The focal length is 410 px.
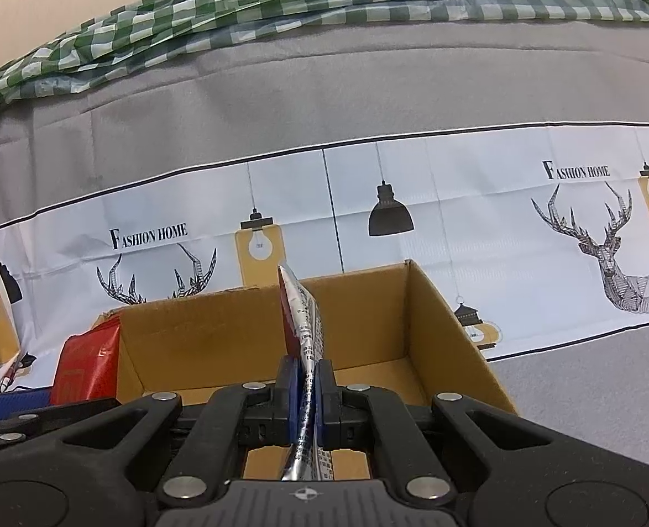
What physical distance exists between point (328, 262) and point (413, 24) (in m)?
0.356

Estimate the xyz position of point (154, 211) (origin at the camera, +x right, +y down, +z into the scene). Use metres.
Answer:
(-0.227, -0.070, 0.520)

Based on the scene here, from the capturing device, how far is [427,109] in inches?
20.17

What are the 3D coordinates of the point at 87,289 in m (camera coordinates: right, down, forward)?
(-0.343, 0.037, 0.529)

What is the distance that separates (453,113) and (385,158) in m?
0.118

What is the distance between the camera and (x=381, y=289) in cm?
34.9

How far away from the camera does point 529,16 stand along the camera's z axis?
1.635 feet

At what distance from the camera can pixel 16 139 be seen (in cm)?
48.6

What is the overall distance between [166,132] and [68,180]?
167 mm

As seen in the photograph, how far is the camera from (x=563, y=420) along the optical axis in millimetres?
315

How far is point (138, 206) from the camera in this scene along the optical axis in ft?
1.704

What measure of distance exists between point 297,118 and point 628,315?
19.61 inches

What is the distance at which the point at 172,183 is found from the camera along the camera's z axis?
20.28 inches

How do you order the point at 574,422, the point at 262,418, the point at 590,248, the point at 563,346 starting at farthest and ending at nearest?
the point at 590,248 > the point at 563,346 > the point at 574,422 > the point at 262,418

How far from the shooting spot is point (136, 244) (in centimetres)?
52.7

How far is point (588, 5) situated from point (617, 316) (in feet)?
1.694

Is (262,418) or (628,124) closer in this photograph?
(262,418)

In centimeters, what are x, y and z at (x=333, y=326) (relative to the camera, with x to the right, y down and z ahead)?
(0.8, 5.5, 36.0)

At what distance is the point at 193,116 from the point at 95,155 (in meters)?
0.153

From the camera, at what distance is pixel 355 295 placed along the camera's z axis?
34.8 centimetres

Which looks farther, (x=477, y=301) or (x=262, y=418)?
(x=477, y=301)

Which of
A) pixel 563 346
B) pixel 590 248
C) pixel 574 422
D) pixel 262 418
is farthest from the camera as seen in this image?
pixel 590 248

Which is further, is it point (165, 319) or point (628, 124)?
point (628, 124)
